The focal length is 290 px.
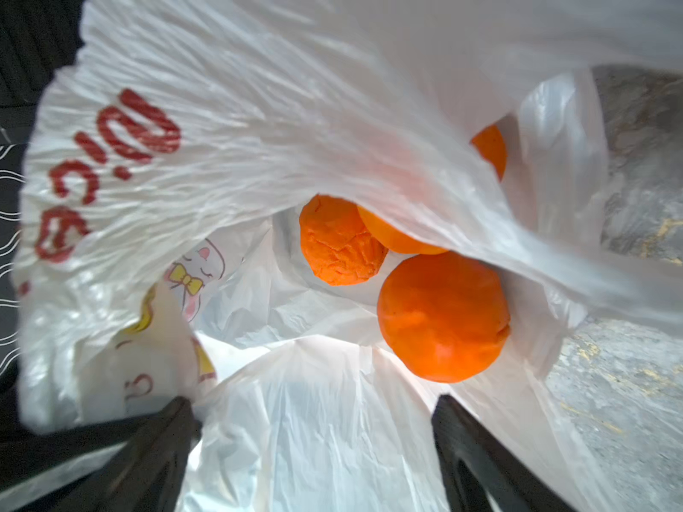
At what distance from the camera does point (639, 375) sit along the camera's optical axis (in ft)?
0.550

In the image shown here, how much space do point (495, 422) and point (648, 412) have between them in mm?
86

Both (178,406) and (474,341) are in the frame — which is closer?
(178,406)

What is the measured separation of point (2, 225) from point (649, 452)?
2.376 feet

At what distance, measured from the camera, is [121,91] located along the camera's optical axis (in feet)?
0.210

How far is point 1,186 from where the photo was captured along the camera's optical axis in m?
0.377

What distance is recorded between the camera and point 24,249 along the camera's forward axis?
7.4 centimetres

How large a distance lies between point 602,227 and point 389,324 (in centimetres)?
11.3

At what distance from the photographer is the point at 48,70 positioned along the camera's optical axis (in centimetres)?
26.1

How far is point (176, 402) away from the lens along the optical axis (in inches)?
3.28

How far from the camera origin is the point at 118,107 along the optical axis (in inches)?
2.56

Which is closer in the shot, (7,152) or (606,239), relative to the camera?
(606,239)

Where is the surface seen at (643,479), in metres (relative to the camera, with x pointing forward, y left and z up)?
(0.186, -0.174, -0.121)

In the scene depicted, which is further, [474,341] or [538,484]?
[474,341]

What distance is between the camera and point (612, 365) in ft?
0.568

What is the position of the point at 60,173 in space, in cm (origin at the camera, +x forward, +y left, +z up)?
(6.8, 7.4, 2.0)

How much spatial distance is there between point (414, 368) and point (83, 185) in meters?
0.165
